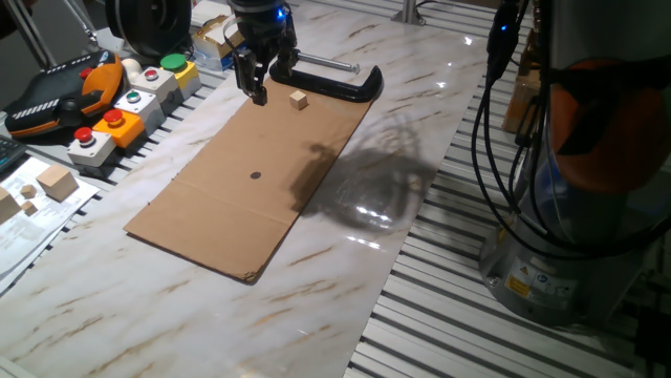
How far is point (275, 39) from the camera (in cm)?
77.9
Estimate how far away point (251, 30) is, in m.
0.726
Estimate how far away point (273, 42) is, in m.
0.780
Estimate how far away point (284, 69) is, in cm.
86.4
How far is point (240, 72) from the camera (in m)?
0.750
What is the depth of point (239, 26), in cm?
73.5
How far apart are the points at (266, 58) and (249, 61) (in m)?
0.043
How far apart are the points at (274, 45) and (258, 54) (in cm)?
4.4
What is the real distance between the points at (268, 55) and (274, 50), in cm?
2.9
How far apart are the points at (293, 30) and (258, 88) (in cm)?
12.2
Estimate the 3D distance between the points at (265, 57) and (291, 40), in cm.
8.8
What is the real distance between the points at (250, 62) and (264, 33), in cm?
4.9
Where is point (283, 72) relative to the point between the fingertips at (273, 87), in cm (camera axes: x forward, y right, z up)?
2.4, 1.6, 3.2
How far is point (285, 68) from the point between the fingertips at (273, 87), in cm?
4.4
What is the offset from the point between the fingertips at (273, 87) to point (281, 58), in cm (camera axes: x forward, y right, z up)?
0.1, 1.5, 5.2
